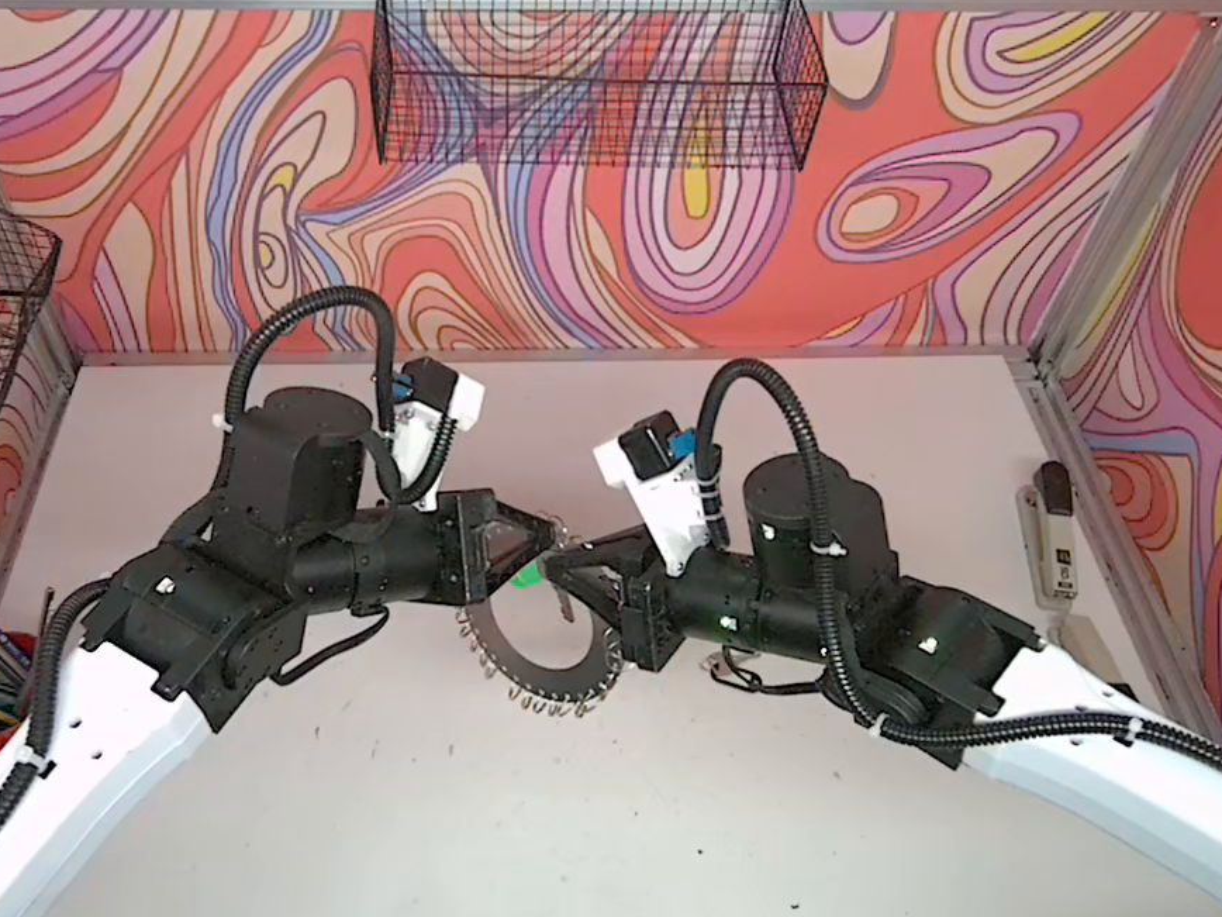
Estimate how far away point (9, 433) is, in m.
1.167
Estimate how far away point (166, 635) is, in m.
0.480
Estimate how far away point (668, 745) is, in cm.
92.7
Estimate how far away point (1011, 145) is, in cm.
107.7
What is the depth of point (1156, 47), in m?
0.994
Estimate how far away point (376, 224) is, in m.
1.151
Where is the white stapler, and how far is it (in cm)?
(1050, 502), 105.7 cm
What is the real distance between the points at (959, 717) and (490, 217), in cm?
79.1
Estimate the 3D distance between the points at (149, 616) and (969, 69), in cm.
94.5
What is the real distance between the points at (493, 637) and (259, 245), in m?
0.617
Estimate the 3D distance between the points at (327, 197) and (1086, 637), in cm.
87.6
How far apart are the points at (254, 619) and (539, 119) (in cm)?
71.6
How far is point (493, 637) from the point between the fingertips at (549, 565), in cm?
8.8
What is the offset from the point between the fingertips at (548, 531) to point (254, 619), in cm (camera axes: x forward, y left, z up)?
-18.3, 14.7, -2.9
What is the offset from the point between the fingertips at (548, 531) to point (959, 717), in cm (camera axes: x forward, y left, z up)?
-16.9, -19.9, -8.0
